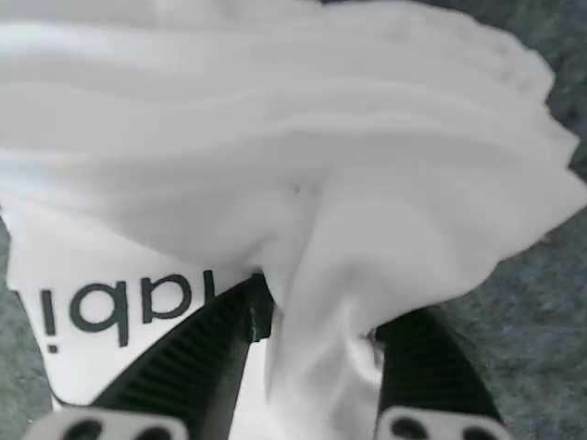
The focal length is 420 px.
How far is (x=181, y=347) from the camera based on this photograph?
0.363ft

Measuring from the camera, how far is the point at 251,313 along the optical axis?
5.22 inches

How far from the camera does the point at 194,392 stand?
0.323 feet

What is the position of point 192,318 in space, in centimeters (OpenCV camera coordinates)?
(-2.9, 2.9, 12.2)

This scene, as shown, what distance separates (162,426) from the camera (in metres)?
0.082

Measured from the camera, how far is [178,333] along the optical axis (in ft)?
0.376

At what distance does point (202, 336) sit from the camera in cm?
11.6

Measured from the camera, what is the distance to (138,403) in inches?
3.64

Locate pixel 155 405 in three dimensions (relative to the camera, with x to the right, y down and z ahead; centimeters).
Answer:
(-3.1, 4.1, 9.3)

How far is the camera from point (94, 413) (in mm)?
84
